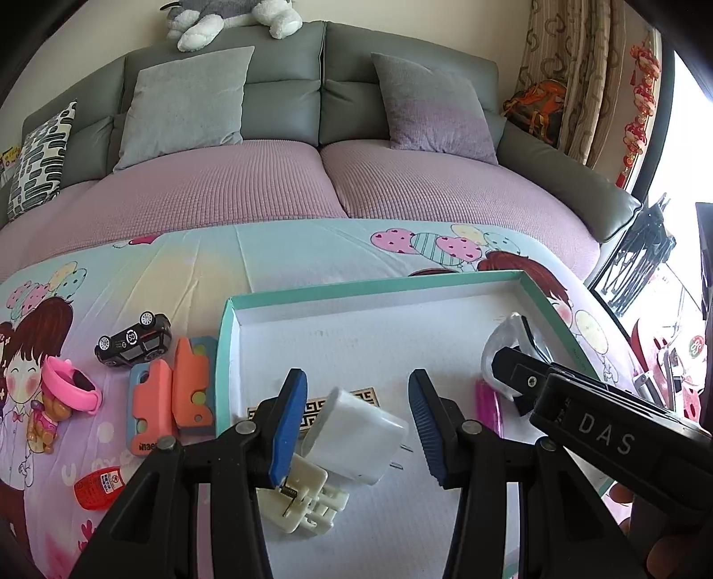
The estimated depth of the teal tray @ (379, 285) from the camera is 22.3cm.
The estimated depth of the white clip @ (305, 501) from the camera is 10.6cm.
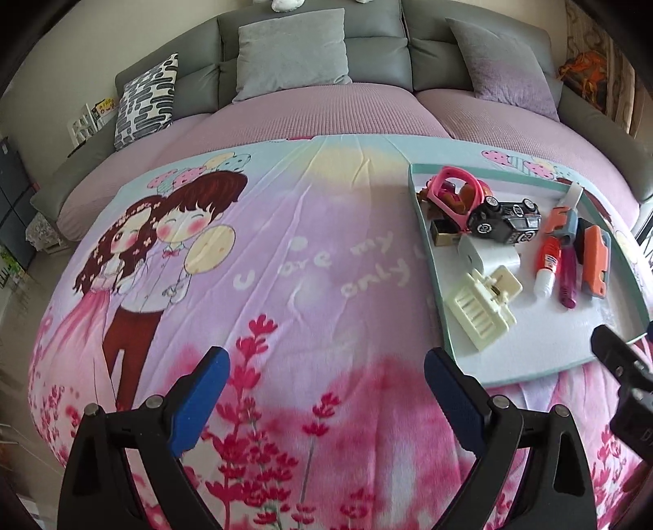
The estimated depth of the cartoon-print blanket @ (285, 265) from the camera is 22.3cm.
The estimated depth of the spot at (303, 381) from the camera is 16.2cm.
